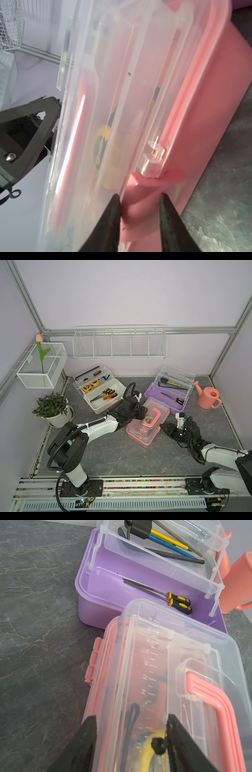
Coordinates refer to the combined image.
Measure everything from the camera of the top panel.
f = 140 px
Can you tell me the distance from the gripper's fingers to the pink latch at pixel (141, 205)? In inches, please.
around 0.4 inches
